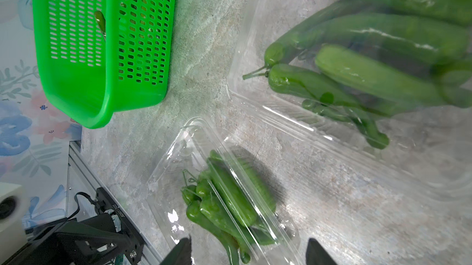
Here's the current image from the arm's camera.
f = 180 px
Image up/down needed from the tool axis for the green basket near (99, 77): Up.
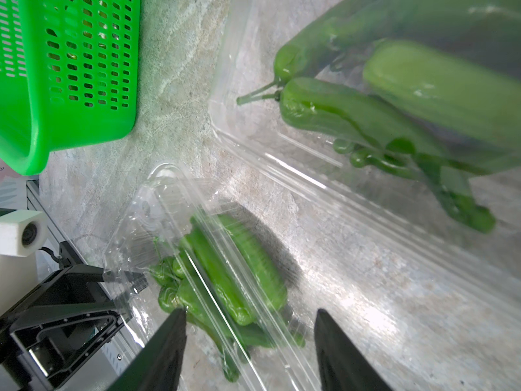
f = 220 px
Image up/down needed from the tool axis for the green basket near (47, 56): Up.
